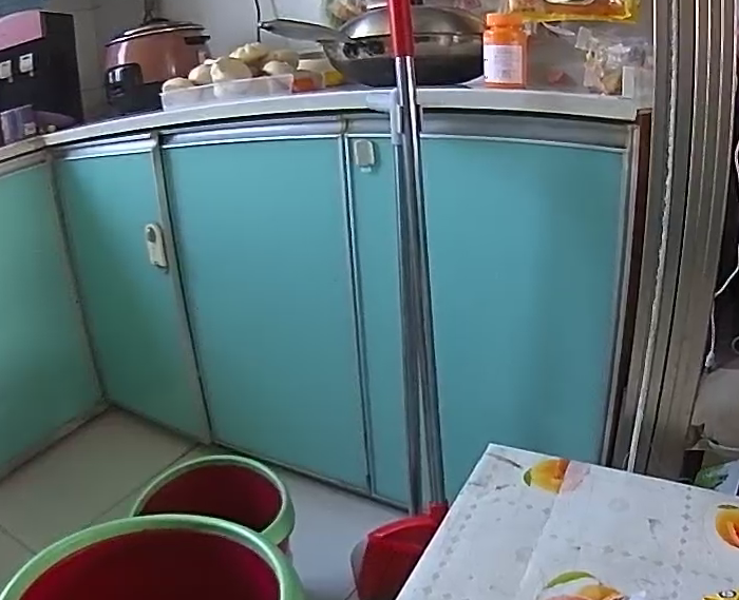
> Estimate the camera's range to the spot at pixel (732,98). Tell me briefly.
The spot at pixel (732,98) appears at a camera distance of 0.464m.
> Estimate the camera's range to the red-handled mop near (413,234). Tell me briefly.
The red-handled mop near (413,234) appears at a camera distance of 0.788m.
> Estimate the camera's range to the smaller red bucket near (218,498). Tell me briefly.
The smaller red bucket near (218,498) appears at a camera distance of 0.971m.
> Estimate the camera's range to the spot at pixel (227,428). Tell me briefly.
The spot at pixel (227,428) appears at a camera distance of 1.369m.
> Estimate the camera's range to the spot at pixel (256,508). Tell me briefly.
The spot at pixel (256,508) appears at a camera distance of 0.954m.
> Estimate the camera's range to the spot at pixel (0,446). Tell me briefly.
The spot at pixel (0,446) appears at a camera distance of 1.378m.
